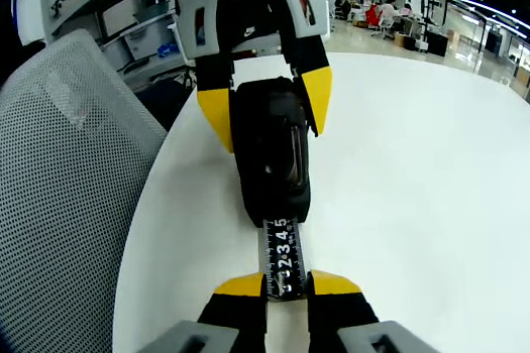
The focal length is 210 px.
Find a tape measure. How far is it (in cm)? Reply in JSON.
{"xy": [284, 260], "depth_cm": 12.0}
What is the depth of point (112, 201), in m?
0.166
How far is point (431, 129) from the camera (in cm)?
23.5
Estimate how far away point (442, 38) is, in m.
3.083
